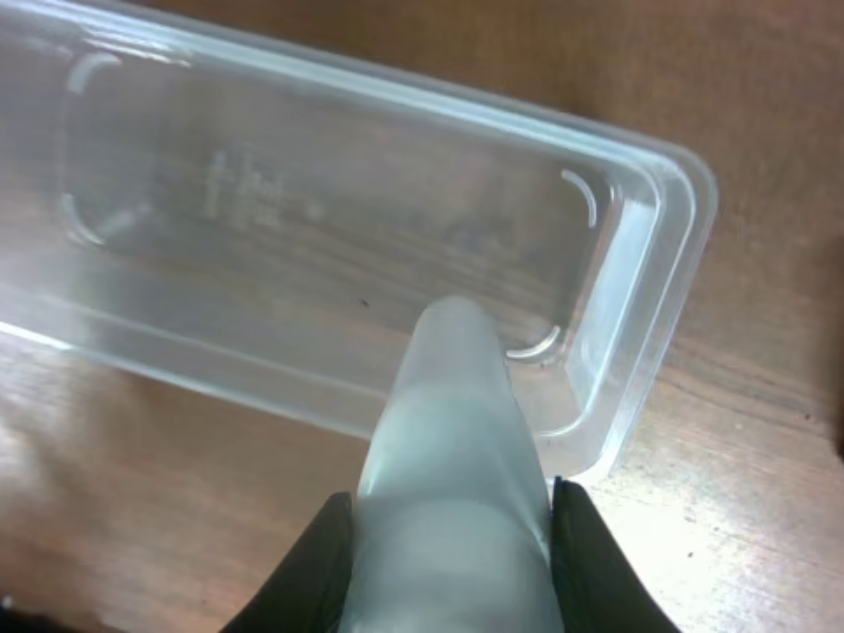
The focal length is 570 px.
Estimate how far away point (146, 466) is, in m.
0.364
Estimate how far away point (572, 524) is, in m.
0.076
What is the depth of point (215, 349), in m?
0.336
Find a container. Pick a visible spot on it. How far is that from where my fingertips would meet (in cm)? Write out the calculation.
Where the fingertips would meet: at (420, 524), depth ~ 9.5 cm
Container: at (187, 196), depth ~ 31.2 cm
Forward = object depth - fingertip depth = 31.2 - 9.5 = 21.7 cm
Right of the fingertips ~ -12.9 cm
Down from the fingertips ~ -10.0 cm
Straight-line distance = sqrt(forward**2 + right**2 + down**2) = sqrt(21.7**2 + (-12.9)**2 + (-10.0)**2) = 27.2 cm
